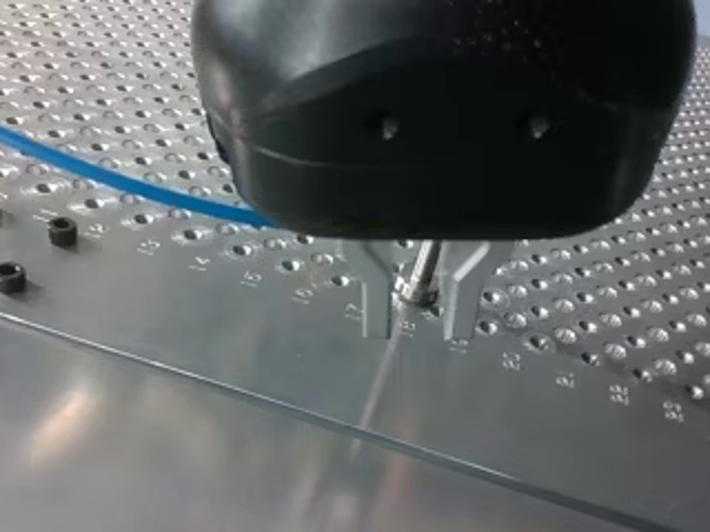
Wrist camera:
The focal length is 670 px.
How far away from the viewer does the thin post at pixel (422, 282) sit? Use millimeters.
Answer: Around 259 millimeters.
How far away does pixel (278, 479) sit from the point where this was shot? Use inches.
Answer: Somewhere near 7 inches.
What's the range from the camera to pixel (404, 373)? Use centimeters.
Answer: Approximately 23 centimeters.
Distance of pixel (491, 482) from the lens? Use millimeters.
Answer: I'd estimate 198 millimeters.
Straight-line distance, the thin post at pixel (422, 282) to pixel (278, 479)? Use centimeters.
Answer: ~10 centimeters
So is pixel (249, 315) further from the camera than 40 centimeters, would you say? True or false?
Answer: False
